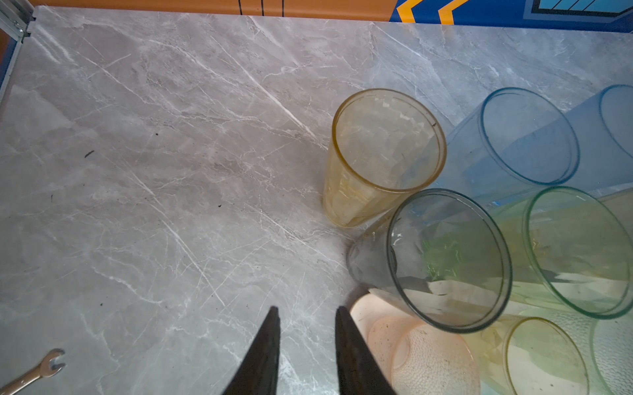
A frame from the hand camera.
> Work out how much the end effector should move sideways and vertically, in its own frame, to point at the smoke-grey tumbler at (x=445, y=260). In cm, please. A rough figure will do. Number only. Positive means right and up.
+12, -5
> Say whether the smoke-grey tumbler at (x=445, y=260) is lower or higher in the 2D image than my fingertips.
higher
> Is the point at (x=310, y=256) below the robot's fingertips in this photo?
no
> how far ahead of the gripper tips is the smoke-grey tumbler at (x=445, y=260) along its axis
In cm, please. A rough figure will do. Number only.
9
